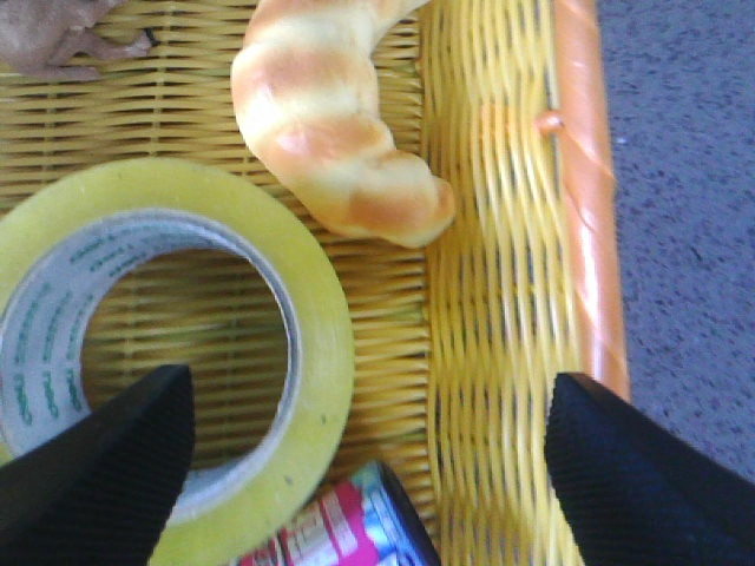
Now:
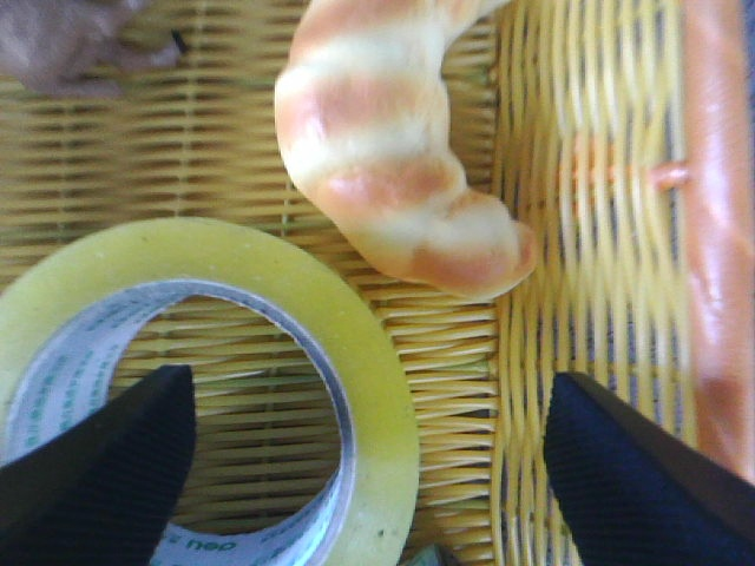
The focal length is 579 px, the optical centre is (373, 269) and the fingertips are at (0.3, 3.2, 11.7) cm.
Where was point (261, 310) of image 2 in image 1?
[219, 234]
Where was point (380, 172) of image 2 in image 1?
[319, 128]
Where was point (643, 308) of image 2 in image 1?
[536, 237]
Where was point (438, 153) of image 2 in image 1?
[368, 115]
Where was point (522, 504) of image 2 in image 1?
[452, 427]
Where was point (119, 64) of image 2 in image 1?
[98, 53]
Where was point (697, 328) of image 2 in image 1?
[575, 244]
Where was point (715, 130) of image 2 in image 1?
[579, 81]
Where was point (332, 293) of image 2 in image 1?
[280, 220]
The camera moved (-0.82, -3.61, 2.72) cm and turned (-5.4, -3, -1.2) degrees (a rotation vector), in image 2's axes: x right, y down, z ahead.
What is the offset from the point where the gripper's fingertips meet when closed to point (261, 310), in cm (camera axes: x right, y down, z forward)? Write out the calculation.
Same point in image 1: (219, 234)
Lens distortion: small
With the camera's turn undone = (219, 234) rotated by (5.4, 3, 1.2) degrees = (251, 177)
Disparity in y = 177 - 310 = -133 px
Pixels from centre = 177 - 269 = -92 px
Depth = (focal length * move down - pixels from centre * move ahead) / disparity = (579 * (-3.61) - (-92) * 2.72) / (-133) = (-2090.19 - (-250.24)) / (-133) = -1839.95 / (-133) = 13.8 cm
Right of the camera = (x - centre x) * depth / focal length = (261 - 373) * 13.8 / 579 = -2.7 cm
Down from the camera = (y - centre y) * depth / focal length = (310 - 269) * 13.8 / 579 = 1.0 cm
From the fingertips = (right, down, depth) - fingertips = (-2.7, 1.0, 13.8) - (0.3, 3.2, 11.7) = (-3.0, -2.2, 2.1) cm
Is that point where the fingertips would close? no
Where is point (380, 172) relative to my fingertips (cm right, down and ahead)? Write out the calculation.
Same point in image 1: (319, 128)
Lens distortion: small
With the camera's turn undone = (319, 128) rotated by (5.4, 3, 1.2) degrees = (352, 68)
Disparity in y = 68 - 172 = -104 px
Pixels from centre = 68 - 269 = -201 px
Depth = (focal length * move down - pixels from centre * move ahead) / disparity = (579 * (-3.61) - (-201) * 2.72) / (-104) = (-2090.19 - (-546.72)) / (-104) = -1543.47 / (-104) = 14.8 cm
Right of the camera = (x - centre x) * depth / focal length = (380 - 373) * 14.8 / 579 = 0.2 cm
Down from the camera = (y - centre y) * depth / focal length = (172 - 269) * 14.8 / 579 = -2.5 cm
From the fingertips = (right, down, depth) - fingertips = (0.2, -2.5, 14.8) - (0.3, 3.2, 11.7) = (-0.1, -5.7, 3.1) cm
Is that point where the fingertips would close? no
